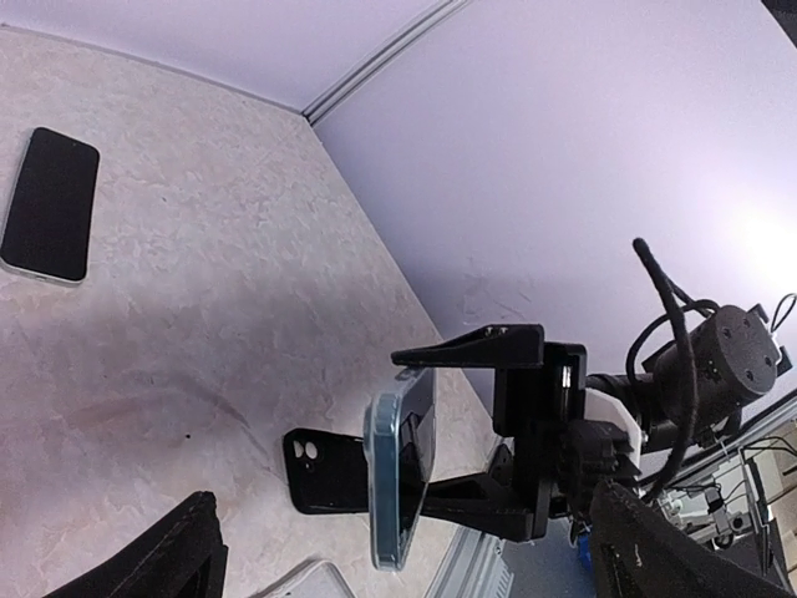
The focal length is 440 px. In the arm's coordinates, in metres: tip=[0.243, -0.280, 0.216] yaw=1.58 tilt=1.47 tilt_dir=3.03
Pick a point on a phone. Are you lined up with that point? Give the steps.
Phone: at (47, 221)
Where the gripper would land, going straight down: (116, 590)
Gap right in the image ≈ -0.168 m
Gap up in the image ≈ 0.188 m
Image right, in the arm's axes = (cos(yaw), sin(yaw)) = (cos(1.58), sin(1.58)) = (-0.009, 1.000)
Image up, in the arm's axes = (-sin(yaw), cos(yaw)) = (-1.000, -0.009)
Move = gap right * image right + gap up * image up = -0.168 * (-0.009, 1.000) + 0.188 * (-1.000, -0.009) = (-0.186, -0.170) m
Goal = tip + move = (0.243, -0.280) + (-0.186, -0.170) = (0.057, -0.450) m
Distance to move = sqrt((-0.186)^2 + (-0.170)^2) = 0.252 m
Lined up (within 0.02 m)? 0.252 >= 0.02, so no
